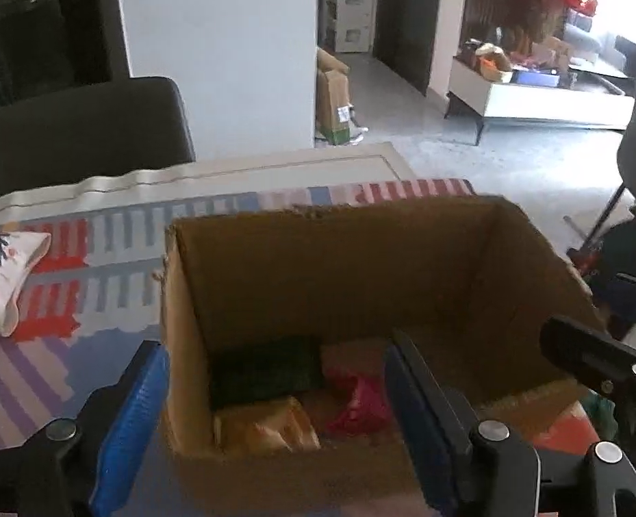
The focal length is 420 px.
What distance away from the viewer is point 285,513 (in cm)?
25.1

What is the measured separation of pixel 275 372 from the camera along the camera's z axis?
313 millimetres

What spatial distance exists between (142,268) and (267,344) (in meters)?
0.18

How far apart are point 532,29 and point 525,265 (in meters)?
2.53

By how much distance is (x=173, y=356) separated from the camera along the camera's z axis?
0.620 feet

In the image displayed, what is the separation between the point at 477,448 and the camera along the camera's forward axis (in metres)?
0.08

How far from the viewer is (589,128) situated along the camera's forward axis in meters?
2.54

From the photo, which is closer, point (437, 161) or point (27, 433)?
point (27, 433)

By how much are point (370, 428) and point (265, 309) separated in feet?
0.38

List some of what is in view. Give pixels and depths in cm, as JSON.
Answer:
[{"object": "red pack", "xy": [360, 402], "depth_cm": 27.3}, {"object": "box", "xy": [522, 241], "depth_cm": 26.8}, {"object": "green pack", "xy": [263, 372], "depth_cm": 31.3}]

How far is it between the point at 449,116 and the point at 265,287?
8.126ft

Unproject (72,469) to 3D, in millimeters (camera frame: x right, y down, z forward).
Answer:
(-47, 42, 64)

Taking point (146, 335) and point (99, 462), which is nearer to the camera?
point (99, 462)

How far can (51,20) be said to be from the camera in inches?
38.24

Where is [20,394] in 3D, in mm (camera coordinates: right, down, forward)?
(-260, 125, 292)

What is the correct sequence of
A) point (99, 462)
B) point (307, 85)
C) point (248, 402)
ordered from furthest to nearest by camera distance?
1. point (307, 85)
2. point (248, 402)
3. point (99, 462)

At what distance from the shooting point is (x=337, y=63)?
54.05 inches

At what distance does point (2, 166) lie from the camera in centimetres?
50.7
